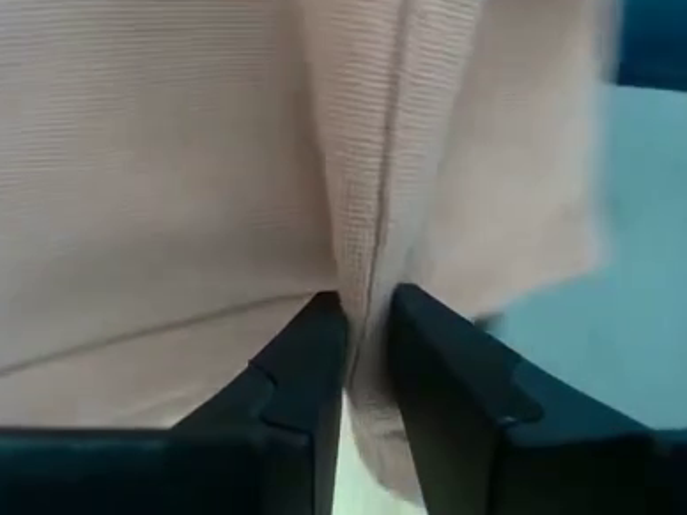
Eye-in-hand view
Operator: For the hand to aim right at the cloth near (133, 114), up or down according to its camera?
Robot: up
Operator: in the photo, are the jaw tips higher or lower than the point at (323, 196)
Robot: Lower.
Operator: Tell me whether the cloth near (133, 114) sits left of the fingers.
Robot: Yep.
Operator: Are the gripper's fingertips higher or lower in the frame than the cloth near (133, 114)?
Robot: Lower.
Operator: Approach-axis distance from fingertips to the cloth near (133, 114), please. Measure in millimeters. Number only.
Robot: 17
